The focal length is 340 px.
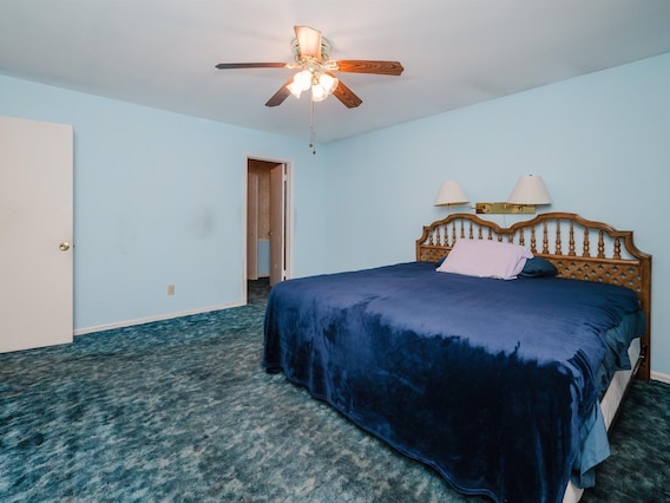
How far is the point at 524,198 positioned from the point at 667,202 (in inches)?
35.6

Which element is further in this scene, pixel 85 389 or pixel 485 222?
pixel 485 222

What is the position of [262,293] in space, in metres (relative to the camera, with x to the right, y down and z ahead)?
(-1.19, 0.68, 5.48)

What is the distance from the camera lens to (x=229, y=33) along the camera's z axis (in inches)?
88.3

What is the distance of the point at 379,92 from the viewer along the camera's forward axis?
3.26 m

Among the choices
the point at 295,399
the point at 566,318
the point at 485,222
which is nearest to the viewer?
the point at 566,318

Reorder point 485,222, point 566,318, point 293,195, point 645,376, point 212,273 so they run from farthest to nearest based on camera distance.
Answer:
point 293,195 > point 212,273 > point 485,222 > point 645,376 > point 566,318

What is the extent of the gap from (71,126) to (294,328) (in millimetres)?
2811

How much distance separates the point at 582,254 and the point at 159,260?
167 inches

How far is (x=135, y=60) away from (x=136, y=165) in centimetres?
132

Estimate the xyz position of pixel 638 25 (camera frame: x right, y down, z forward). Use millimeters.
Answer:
(1910, -1422, 2183)

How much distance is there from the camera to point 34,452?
1.60 metres

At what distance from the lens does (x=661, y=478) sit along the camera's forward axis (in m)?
1.54

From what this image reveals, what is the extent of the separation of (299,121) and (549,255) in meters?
3.09

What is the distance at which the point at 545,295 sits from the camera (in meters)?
2.10

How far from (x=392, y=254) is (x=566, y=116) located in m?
2.31

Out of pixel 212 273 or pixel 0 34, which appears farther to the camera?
pixel 212 273

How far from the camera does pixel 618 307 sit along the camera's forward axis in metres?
1.99

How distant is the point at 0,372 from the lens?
2462 millimetres

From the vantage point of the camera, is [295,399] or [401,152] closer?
[295,399]

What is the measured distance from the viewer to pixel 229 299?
4.48 metres

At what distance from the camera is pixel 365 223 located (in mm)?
4844

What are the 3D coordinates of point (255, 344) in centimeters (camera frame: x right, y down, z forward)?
(-75, 87, 315)
